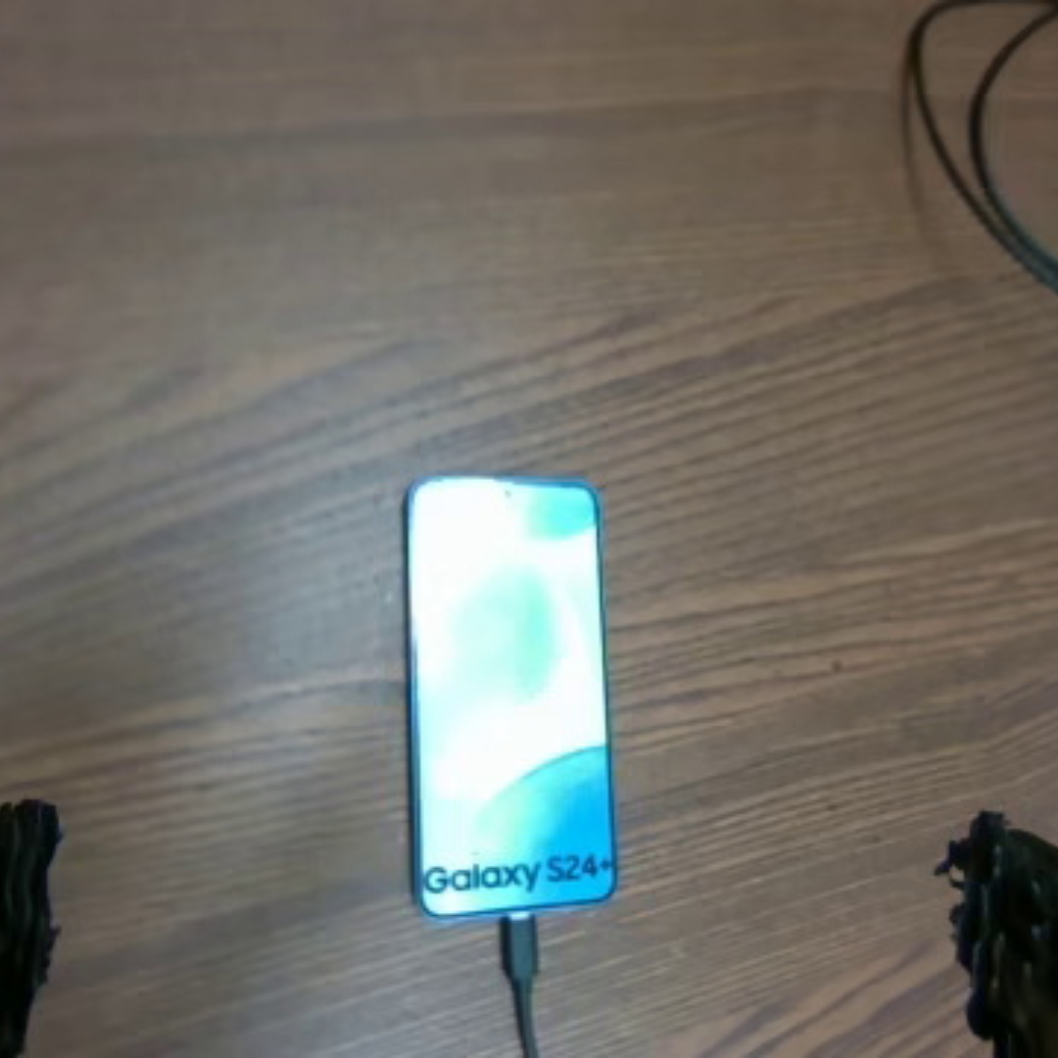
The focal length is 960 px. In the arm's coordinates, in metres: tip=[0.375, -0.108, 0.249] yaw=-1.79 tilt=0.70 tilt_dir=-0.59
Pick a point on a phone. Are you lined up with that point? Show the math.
Phone: pixel (509, 709)
Where the gripper would land if it went straight down: (299, 757)
Error right in the picture ≈ 0.075 m
Error up in the picture ≈ 0.018 m
Picture right, in the arm's axes = (cos(yaw), sin(yaw)) = (cos(-1.79), sin(-1.79)) = (-0.217, -0.976)
Picture up, in the arm's axes = (-sin(yaw), cos(yaw)) = (0.976, -0.217)
Move = error right × picture right + error up × picture up = 0.075 × (-0.217, -0.976) + 0.018 × (0.976, -0.217) = (0.001, -0.077) m
Goal = tip + move = (0.375, -0.108) + (0.001, -0.077) = (0.376, -0.185) m
Length of the move = √(0.001² + (-0.077)²) = 0.077 m
Lined up (within 0.02 m)? 0.077 ≥ 0.02, so no
